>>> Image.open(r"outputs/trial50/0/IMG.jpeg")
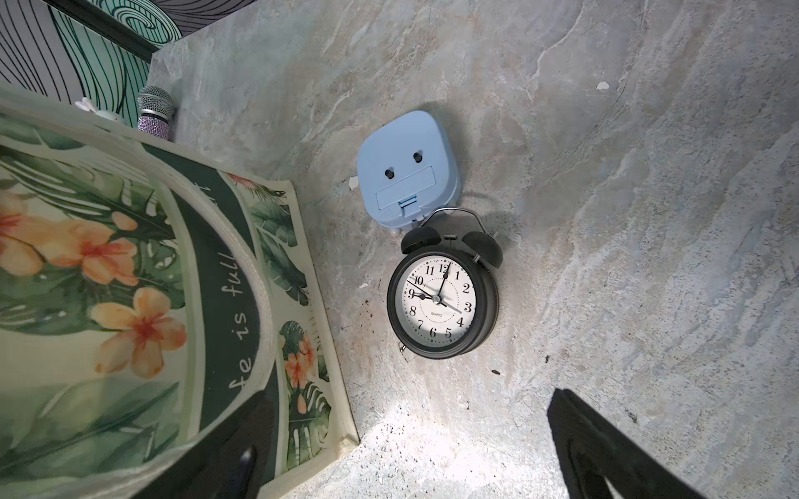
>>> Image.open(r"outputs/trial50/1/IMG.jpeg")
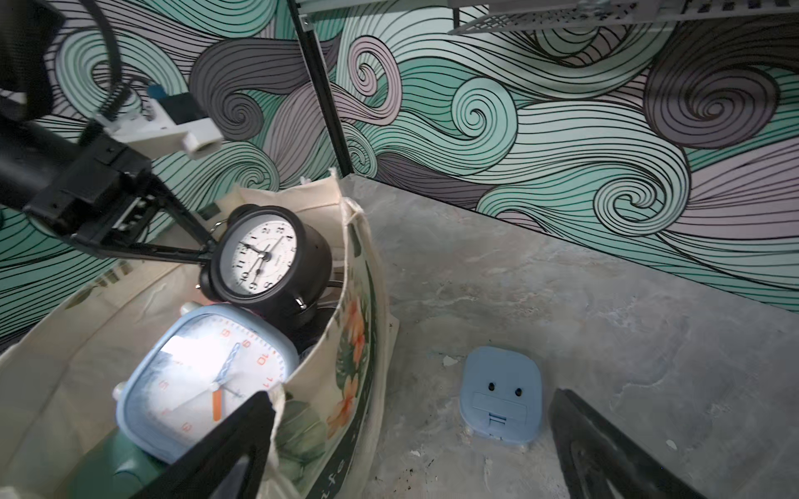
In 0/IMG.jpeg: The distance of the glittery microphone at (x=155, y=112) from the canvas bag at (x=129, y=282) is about 0.491m.
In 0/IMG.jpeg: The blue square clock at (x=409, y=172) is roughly 0.091m across.
